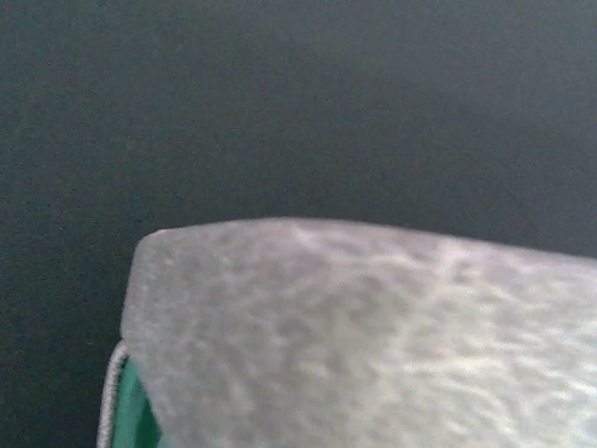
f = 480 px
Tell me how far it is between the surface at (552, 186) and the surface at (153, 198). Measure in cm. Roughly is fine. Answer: 13 cm.
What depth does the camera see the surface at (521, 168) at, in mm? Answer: 157 mm.
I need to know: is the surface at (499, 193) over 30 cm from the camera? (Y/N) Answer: N.
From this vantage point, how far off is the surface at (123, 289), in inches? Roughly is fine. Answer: 4 in.
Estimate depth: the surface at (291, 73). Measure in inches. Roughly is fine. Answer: 5 in.
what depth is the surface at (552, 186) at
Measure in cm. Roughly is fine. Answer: 16 cm.
